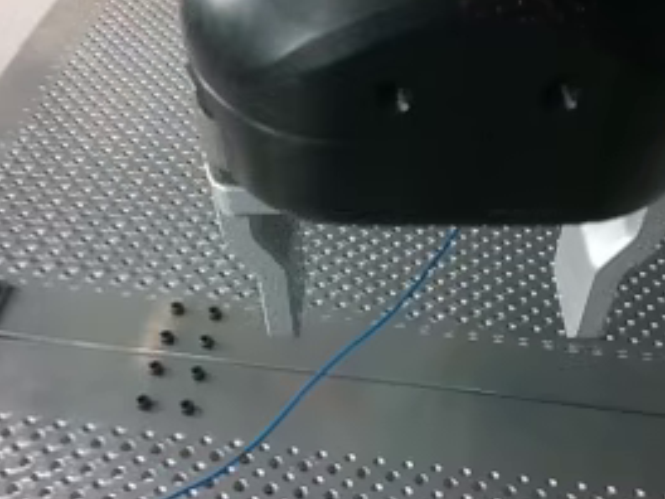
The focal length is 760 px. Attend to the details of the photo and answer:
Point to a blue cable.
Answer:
(328,366)

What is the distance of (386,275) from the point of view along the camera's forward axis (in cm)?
65.2

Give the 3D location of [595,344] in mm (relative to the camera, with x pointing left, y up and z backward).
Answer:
(-213, -76, -606)

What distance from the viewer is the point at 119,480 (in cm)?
50.2

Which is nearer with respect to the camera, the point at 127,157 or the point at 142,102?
the point at 127,157

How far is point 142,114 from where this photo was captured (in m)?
0.796

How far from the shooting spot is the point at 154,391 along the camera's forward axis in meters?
0.553

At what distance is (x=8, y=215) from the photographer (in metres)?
0.678

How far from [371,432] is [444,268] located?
0.602 ft

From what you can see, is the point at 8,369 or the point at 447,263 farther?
the point at 447,263

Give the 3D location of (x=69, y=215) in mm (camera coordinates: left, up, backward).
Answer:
(228, 29, -683)

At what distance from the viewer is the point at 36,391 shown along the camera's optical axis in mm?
549

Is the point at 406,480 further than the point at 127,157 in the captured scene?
No

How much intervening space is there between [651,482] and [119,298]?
1.383 feet

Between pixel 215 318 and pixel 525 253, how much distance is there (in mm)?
280

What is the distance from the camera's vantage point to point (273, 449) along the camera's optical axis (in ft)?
1.718

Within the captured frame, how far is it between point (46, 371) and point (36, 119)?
1.035ft

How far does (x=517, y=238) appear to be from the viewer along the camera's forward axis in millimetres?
695
